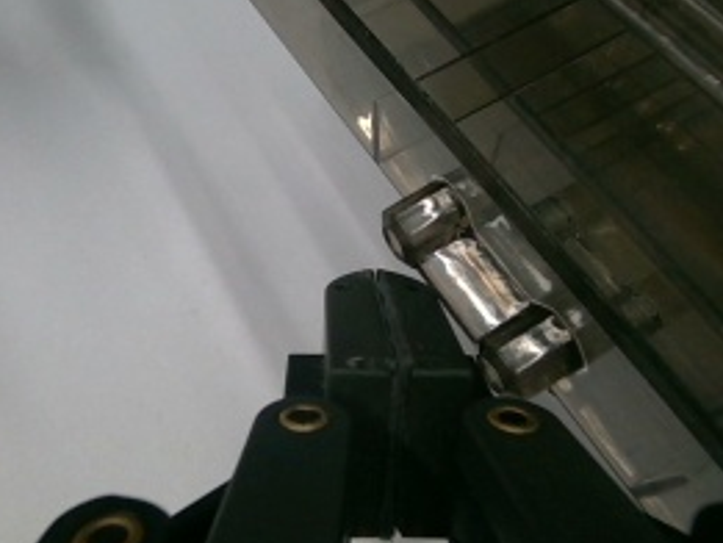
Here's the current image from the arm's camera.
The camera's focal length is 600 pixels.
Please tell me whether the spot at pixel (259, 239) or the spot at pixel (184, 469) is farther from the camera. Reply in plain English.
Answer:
In this photo, of the spot at pixel (259, 239) and the spot at pixel (184, 469), the more distant one is the spot at pixel (259, 239).
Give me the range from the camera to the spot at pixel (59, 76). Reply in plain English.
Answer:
The distance from the camera to the spot at pixel (59, 76) is 0.233 metres.
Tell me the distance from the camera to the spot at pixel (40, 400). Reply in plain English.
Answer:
From the viewpoint of this photo, the spot at pixel (40, 400) is 0.176 metres away.
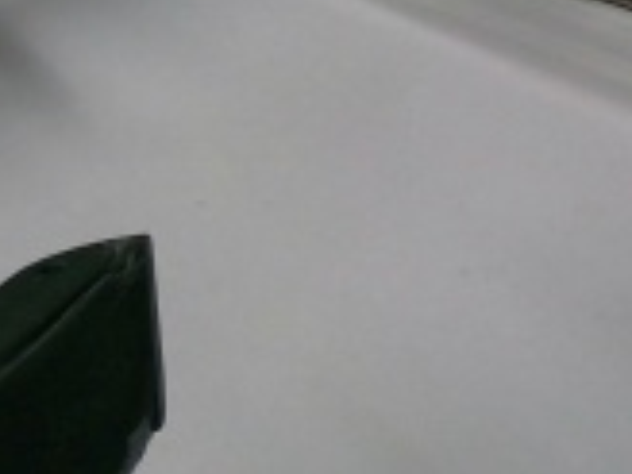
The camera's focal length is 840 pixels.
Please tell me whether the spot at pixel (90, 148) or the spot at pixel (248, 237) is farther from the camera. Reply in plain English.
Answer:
In this photo, of the spot at pixel (90, 148) and the spot at pixel (248, 237), the more distant one is the spot at pixel (90, 148).
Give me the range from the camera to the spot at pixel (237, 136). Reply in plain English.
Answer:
The distance from the camera to the spot at pixel (237, 136) is 0.283 metres.
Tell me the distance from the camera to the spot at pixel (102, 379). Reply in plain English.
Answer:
From the viewpoint of this photo, the spot at pixel (102, 379) is 0.074 metres away.
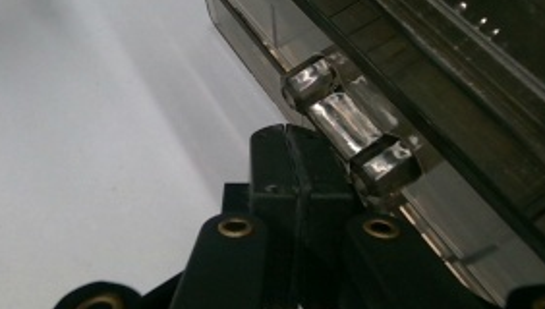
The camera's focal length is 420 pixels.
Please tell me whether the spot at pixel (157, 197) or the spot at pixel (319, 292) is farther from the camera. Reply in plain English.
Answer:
In this photo, of the spot at pixel (157, 197) and the spot at pixel (319, 292), the more distant one is the spot at pixel (157, 197).
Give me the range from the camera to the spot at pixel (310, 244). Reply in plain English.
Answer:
The distance from the camera to the spot at pixel (310, 244) is 0.078 metres.
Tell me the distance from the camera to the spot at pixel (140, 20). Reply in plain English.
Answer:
From the viewpoint of this photo, the spot at pixel (140, 20) is 0.222 metres away.
